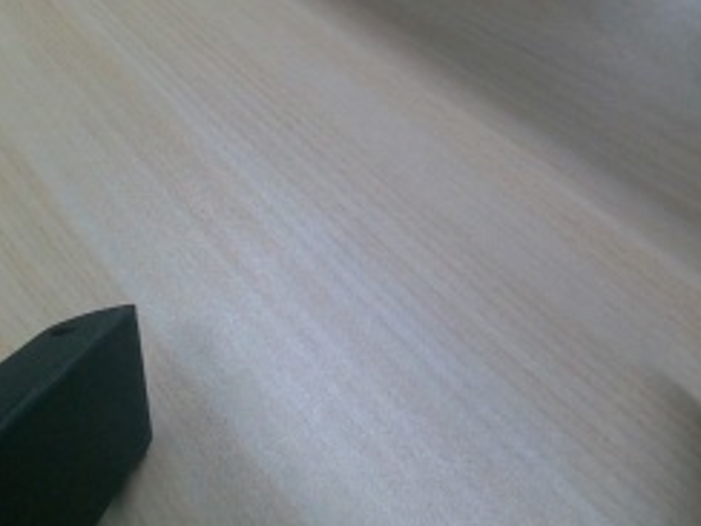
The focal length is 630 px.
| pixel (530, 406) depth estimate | 10.2 centimeters |
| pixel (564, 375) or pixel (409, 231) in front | Pixel (564, 375) |
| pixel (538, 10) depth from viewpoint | 17.9 centimeters |
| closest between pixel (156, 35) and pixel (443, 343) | Pixel (443, 343) |
